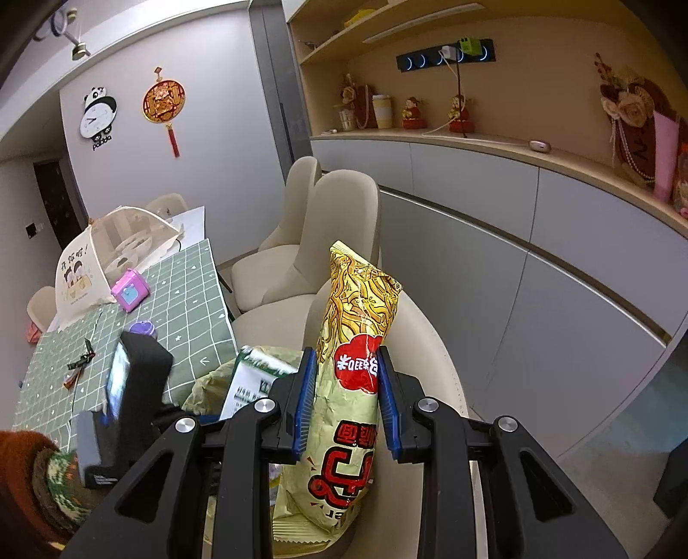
| pixel of the pink box | (129, 290) |
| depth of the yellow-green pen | no yellow-green pen visible |
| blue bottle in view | no |
| yellow noodle packet pixel | (357, 344) |
| green checked cloth in view | yes |
| pixel of the bag | (206, 387) |
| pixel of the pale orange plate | no pale orange plate in this image |
